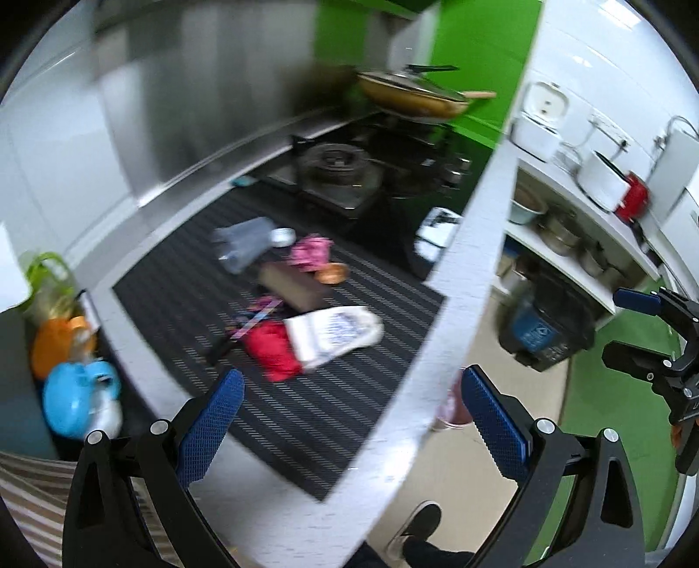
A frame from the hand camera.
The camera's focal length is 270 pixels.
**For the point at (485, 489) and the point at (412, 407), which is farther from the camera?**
The point at (485, 489)

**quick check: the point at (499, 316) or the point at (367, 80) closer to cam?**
The point at (367, 80)

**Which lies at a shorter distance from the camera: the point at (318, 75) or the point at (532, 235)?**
The point at (318, 75)

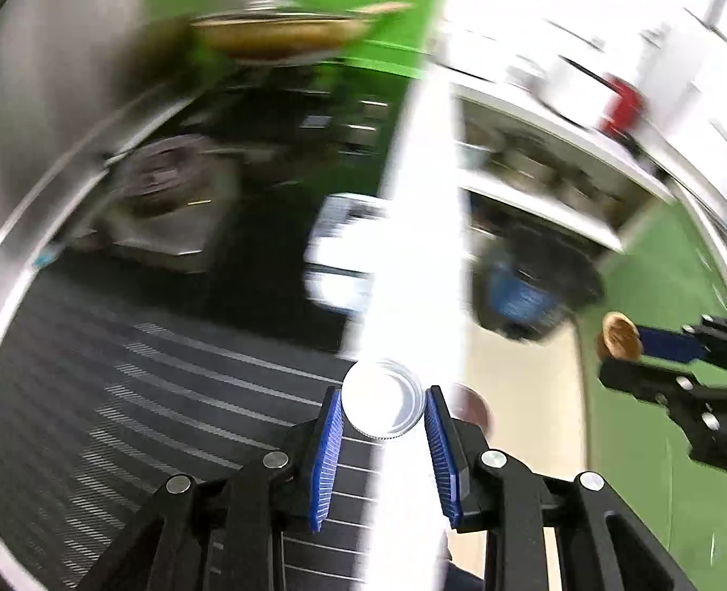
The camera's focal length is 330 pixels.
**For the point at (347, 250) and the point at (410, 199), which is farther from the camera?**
The point at (410, 199)

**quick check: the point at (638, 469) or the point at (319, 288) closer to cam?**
The point at (319, 288)

